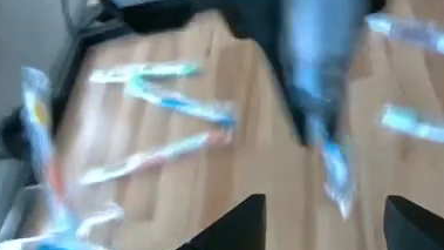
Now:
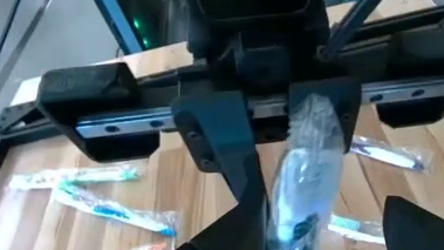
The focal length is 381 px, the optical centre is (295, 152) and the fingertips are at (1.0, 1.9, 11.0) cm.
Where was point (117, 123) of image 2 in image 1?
out of view
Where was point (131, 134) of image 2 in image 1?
[164, 2]
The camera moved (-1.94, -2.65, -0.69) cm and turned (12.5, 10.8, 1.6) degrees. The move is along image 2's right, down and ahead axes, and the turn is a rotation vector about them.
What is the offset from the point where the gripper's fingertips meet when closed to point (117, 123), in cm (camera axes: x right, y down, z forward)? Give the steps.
Same point in image 1: out of view, so can't triangulate
Depth by eye ≈ 16.4 cm
Right of the camera = (x - centre x) * depth / focal length = (117 - 295) * 16.4 / 381 = -7.7 cm
Down from the camera = (y - centre y) * depth / focal length = (123 - 152) * 16.4 / 381 = -1.2 cm
Offset = (right, down, depth) - fingertips = (-7.7, -1.2, 16.4) - (1.0, 1.9, 11.0) = (-8.7, -3.1, 5.4) cm
Would the fingertips close on that exact spot? no
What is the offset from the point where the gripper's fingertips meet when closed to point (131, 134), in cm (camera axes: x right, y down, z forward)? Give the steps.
Same point in image 1: (164, 2)
Lens distortion: small
With the camera's turn undone = (164, 2) rotated by (-12.5, -10.8, -1.6) degrees = (85, 88)
Shift in x = 85 - 131 = -46 px
Pixels from centre = 85 - 295 = -210 px
Depth = (focal length * move right - pixels from centre * move ahead) / shift = (381 * (-1.94) - (-210) * (-0.69)) / (-46) = (-739.14 - 144.9) / (-46) = -884.04 / (-46) = 19.2 cm
Right of the camera = (x - centre x) * depth / focal length = (131 - 295) * 19.2 / 381 = -8.3 cm
Down from the camera = (y - centre y) * depth / focal length = (134 - 152) * 19.2 / 381 = -0.9 cm
Offset = (right, down, depth) - fingertips = (-8.3, -0.9, 19.2) - (1.0, 1.9, 11.0) = (-9.3, -2.8, 8.2) cm
Would the fingertips close on that exact spot? no
